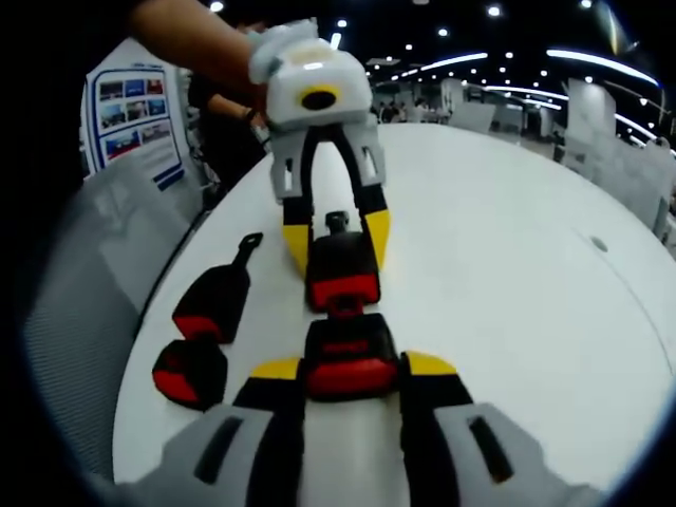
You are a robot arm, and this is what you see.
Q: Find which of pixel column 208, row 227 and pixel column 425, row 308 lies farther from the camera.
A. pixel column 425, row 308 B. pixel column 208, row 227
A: B.
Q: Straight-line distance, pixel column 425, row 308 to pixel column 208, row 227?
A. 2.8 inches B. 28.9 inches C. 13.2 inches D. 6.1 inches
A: C.
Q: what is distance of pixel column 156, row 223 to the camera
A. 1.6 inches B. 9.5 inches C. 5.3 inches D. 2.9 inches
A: B.
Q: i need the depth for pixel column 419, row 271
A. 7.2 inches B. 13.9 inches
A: A.
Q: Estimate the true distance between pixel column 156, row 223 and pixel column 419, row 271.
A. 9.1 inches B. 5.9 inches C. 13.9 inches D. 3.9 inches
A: C.
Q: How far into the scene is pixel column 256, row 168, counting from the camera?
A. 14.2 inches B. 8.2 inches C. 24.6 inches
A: C.
